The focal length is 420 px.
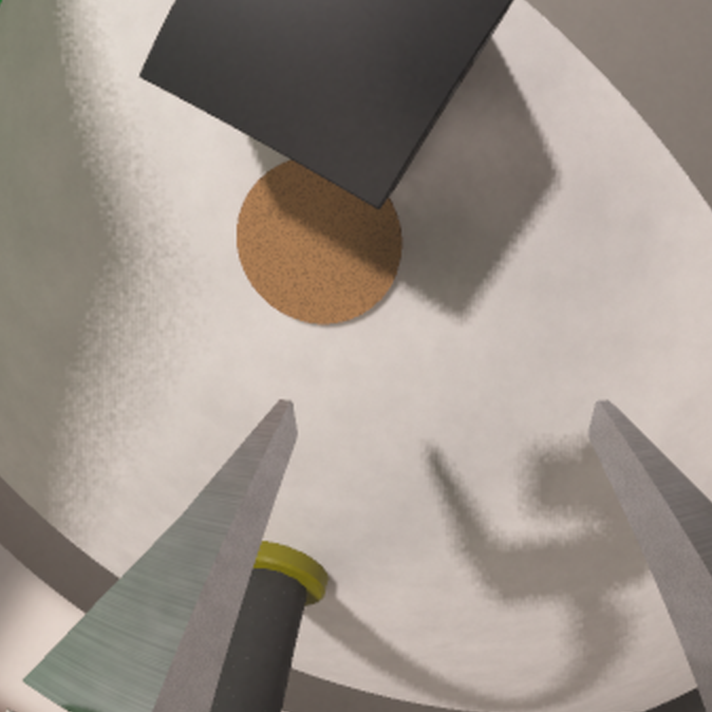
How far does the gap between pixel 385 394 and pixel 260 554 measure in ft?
0.66

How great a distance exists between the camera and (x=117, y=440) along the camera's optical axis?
321 millimetres

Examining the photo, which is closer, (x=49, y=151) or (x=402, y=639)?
(x=49, y=151)

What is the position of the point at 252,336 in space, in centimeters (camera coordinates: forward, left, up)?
(24.3, 6.1, 1.0)

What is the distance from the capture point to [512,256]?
7.64 inches

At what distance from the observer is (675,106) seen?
587mm

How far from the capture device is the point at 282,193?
0.638 feet

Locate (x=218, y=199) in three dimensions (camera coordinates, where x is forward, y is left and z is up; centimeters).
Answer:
(20.6, 7.6, 8.0)

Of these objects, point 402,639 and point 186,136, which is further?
point 402,639

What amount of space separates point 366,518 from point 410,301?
18.0cm

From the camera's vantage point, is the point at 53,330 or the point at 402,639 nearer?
the point at 53,330

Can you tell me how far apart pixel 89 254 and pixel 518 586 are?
440 millimetres

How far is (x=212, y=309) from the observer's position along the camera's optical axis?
23.9 cm

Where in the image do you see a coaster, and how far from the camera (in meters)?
[315, 246], 0.205 meters

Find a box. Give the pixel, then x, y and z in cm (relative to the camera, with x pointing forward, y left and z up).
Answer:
(328, 30), at (9.8, 1.2, 9.5)

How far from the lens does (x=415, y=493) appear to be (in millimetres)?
285

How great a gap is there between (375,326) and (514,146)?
0.12 m

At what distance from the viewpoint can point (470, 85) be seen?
15.7 cm

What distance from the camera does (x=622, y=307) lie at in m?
0.20
